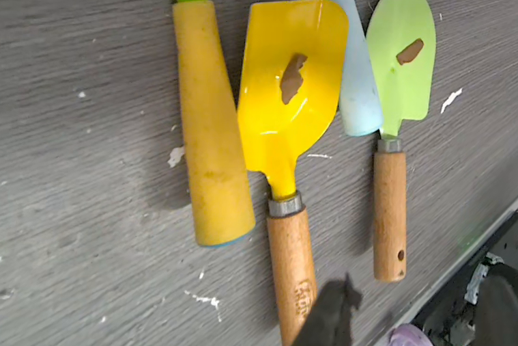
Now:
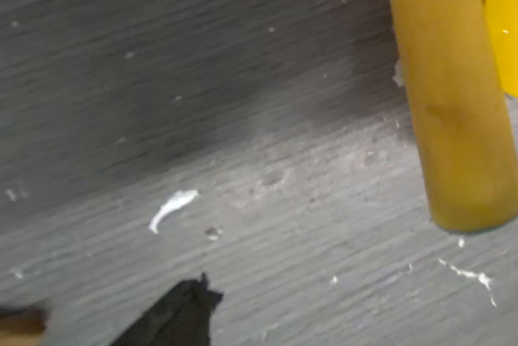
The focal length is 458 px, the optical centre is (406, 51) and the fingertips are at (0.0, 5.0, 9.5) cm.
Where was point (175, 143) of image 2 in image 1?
out of view
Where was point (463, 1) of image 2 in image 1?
[228, 115]
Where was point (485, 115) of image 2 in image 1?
[236, 176]
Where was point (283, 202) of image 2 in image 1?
[73, 258]
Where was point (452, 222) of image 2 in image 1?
[212, 240]
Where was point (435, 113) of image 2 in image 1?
[209, 176]
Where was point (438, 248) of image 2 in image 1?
[185, 282]
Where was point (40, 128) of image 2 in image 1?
out of view
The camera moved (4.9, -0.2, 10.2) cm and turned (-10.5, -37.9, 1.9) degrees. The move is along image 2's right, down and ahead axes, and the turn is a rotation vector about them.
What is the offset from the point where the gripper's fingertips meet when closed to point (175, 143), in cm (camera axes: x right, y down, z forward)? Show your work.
In image 1: out of view, so can't triangulate
Estimated depth ≈ 12.2 cm
Right of the camera ≈ -6.2 cm
Down from the camera ≈ 2.3 cm
From the fingertips = (right, down, depth) - fingertips = (-6.2, 2.3, 12.2) - (0.0, 5.0, 9.5) = (-6.2, -2.7, 2.7) cm
Between the fingers? no
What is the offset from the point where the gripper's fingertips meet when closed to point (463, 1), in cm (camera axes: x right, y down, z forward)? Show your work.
In image 1: (228, 115)
Lens distortion: small
Corrected for the turn = (228, 115) rotated by (10.5, 37.9, -1.9) degrees = (545, 28)
Disparity in x = 545 - 463 = 82 px
Pixels from centre = 545 - 406 = 139 px
Depth = (focal length × move right - pixels from centre × move ahead) / disparity = (458 × 4.9 - 139 × 10.2) / 82 = (2244.2 - 1417.8) / 82 = 826.4 / 82 = 10.1 cm
Right of the camera = (x - centre x) × depth / focal length = (463 - 406) × 10.1 / 458 = 1.3 cm
Down from the camera = (y - centre y) × depth / focal length = (1 - 51) × 10.1 / 458 = -1.1 cm
From the fingertips = (right, down, depth) - fingertips = (1.3, -1.1, 10.1) - (0.0, 5.0, 9.5) = (1.3, -6.1, 0.6) cm
Between the fingers? no
